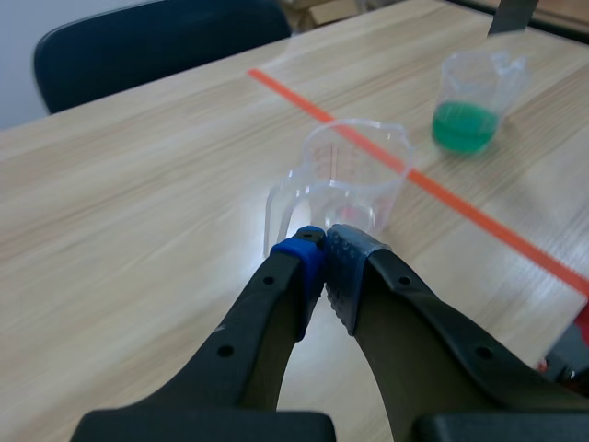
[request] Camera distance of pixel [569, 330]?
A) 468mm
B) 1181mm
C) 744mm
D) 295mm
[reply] D
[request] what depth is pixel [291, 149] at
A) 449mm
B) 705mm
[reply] A
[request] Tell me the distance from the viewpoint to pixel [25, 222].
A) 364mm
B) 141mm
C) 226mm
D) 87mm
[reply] A
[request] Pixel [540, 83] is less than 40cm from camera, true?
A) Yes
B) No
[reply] B
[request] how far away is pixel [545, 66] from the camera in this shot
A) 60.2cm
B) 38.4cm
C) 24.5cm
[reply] A
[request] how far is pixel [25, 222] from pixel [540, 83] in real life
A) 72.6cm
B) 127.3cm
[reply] A
